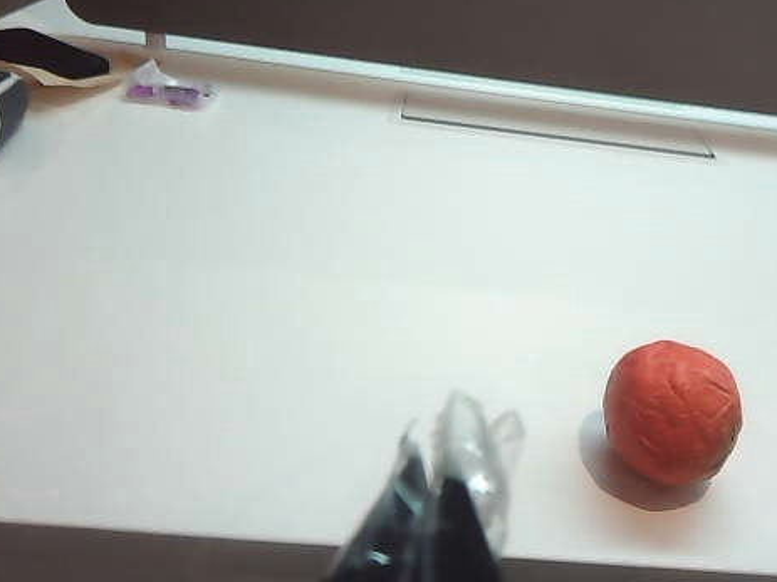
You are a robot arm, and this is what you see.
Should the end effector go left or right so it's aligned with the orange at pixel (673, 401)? I'm going with right.
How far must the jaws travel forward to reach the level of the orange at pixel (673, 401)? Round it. 22 centimetres ahead.
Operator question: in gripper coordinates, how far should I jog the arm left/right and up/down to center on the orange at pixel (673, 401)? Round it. Go 9 centimetres right and 21 centimetres down.
